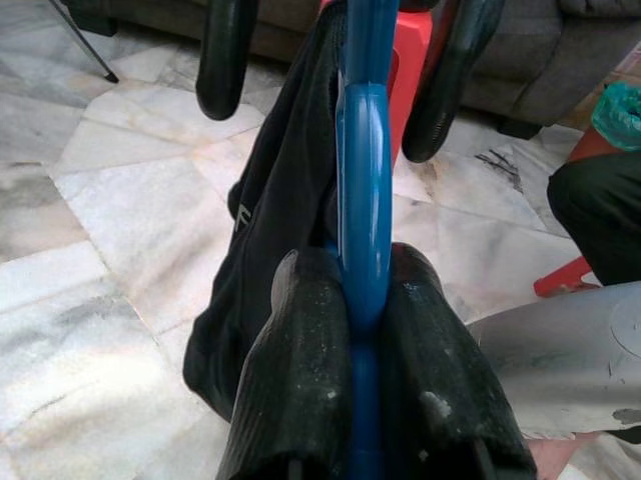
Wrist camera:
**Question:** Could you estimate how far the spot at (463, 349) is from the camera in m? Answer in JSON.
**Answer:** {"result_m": 0.061}

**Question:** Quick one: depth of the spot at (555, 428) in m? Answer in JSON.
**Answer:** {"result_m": 0.293}

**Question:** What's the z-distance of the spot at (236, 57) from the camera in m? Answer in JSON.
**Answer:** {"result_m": 0.122}

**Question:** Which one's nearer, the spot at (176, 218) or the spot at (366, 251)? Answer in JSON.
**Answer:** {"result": "spot at (366, 251)"}

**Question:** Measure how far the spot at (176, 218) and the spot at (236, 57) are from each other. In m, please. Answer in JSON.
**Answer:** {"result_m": 0.929}

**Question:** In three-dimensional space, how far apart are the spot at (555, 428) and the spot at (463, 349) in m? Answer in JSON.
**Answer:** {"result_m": 0.300}

